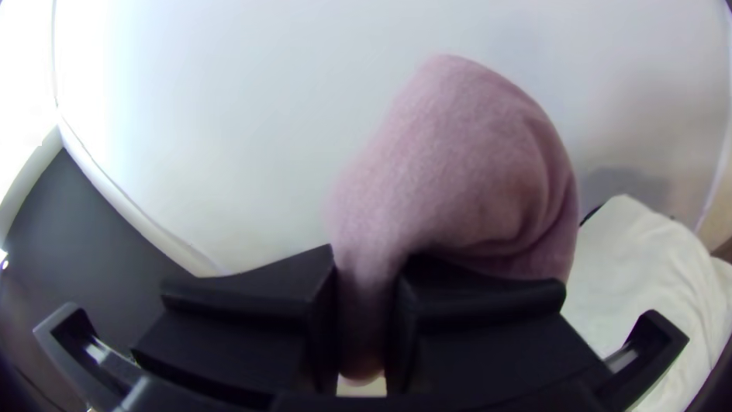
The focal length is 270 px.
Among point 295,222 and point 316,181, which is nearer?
point 316,181

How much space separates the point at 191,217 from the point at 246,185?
406mm

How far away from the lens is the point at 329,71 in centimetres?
29.6

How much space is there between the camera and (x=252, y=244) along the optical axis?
775 mm

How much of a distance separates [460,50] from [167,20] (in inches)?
16.73

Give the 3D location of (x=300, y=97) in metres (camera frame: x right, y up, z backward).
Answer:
(-0.090, 0.147, -0.335)

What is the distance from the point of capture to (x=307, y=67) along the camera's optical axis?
0.972ft

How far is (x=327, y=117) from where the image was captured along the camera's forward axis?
0.355 metres

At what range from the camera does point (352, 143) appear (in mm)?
386

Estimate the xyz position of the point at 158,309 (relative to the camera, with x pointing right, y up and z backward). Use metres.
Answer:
(-1.326, -0.726, -1.238)

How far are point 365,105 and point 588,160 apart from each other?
353 mm

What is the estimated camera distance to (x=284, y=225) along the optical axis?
629mm

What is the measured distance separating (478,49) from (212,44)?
352 millimetres

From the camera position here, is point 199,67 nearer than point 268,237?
Yes

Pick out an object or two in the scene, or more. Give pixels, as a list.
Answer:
- t-shirt [464, 167]

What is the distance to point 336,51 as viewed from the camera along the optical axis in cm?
27.3

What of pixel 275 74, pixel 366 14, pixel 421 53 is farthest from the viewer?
pixel 275 74

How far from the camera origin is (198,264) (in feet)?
3.965
